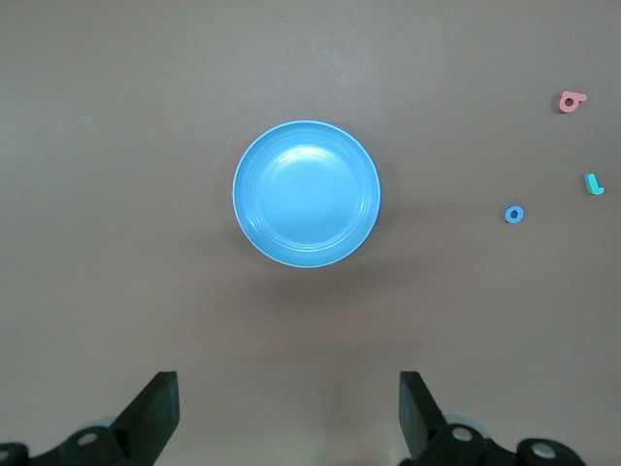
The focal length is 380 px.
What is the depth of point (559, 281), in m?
0.55
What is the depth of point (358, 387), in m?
0.59
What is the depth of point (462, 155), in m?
0.51
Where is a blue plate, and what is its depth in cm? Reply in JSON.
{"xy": [307, 182], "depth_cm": 51.4}
